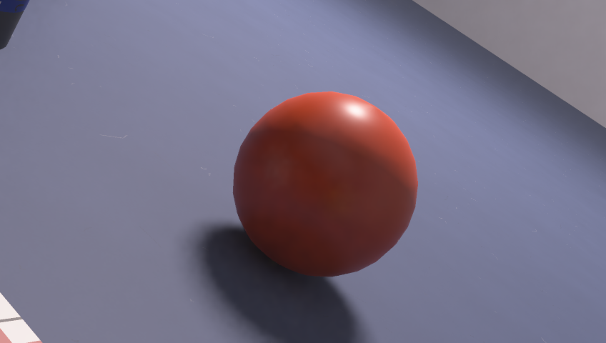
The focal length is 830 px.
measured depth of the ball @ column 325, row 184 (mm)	229
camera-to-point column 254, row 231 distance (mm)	245
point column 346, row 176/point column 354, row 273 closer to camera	point column 346, row 176
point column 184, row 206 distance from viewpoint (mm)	259
